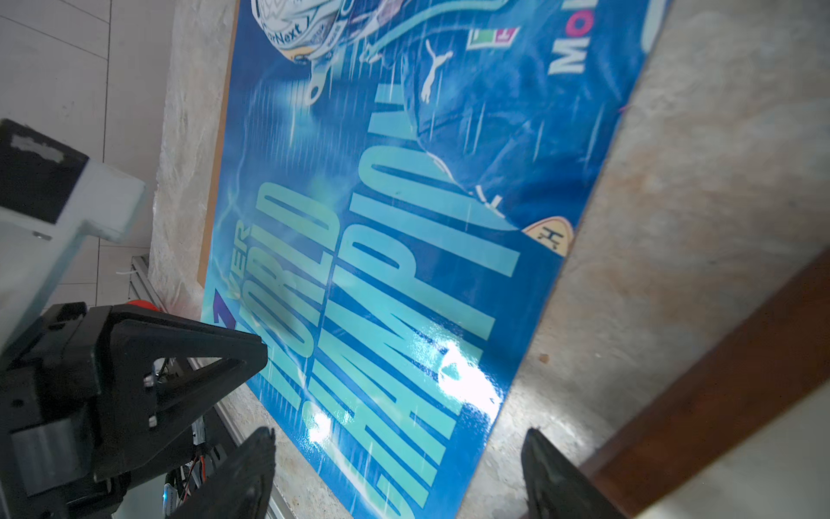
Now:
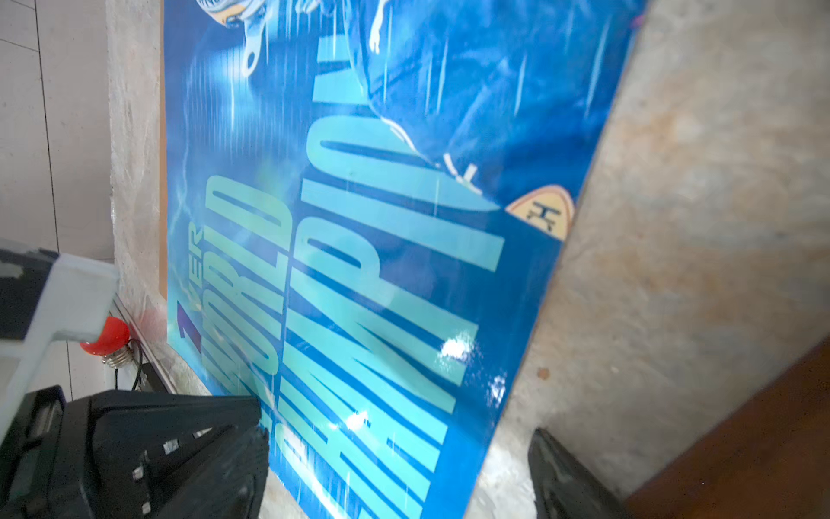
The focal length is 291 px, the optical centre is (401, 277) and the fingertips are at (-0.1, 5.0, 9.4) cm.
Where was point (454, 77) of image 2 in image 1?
[488, 129]
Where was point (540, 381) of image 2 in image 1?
[541, 364]
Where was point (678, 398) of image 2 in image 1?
[641, 377]
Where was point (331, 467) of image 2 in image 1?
[355, 439]
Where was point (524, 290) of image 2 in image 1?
[532, 293]
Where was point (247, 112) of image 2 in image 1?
[306, 133]
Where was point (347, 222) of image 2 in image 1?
[389, 230]
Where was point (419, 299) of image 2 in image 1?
[447, 296]
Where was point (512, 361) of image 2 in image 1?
[520, 348]
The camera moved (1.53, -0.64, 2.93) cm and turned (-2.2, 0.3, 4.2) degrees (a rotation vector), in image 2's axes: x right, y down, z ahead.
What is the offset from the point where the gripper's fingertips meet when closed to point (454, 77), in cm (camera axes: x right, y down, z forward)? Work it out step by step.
Match in image 1: (488, 129)
Lens distortion: small
Without the rotation = (488, 129) rotated by (2.2, -0.3, -4.2) degrees = (476, 109)
Disparity in y = 109 − 77 = 32 px
Pixels from centre = 109 − 277 = -168 px
Depth = (focal length × move down − pixels from centre × move ahead) ÷ disparity = (291 × (-0.64) − (-168) × 2.93) ÷ 32 = (-186.24 − (-492.24)) ÷ 32 = 306 ÷ 32 = 9.6 cm
Right of the camera ≈ 1.8 cm
Down from the camera ≈ -6.2 cm
From the fingertips = (right, down, depth) − fingertips = (1.8, -6.2, 9.6) − (-0.1, 5.0, 9.4) = (1.9, -11.2, 0.2) cm
Between the fingers? no
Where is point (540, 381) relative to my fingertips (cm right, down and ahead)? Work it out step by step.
Match in image 1: (541, 364)
Lens distortion: small
Without the rotation = (541, 364) rotated by (2.2, -0.3, -4.2) degrees = (543, 342)
Disparity in y = 342 − 381 = -39 px
Pixels from centre = 342 − 277 = 65 px
Depth = (focal length × move down − pixels from centre × move ahead) ÷ disparity = (291 × (-0.64) − 65 × 2.93) ÷ (-39) = (-186.24 − 190.45) ÷ (-39) = -376.69 ÷ (-39) = 9.7 cm
Right of the camera ≈ 4.6 cm
Down from the camera ≈ 3.2 cm
From the fingertips = (right, down, depth) − fingertips = (4.6, 3.2, 9.7) − (-0.1, 5.0, 9.4) = (4.7, -1.8, 0.3) cm
Between the fingers? maybe
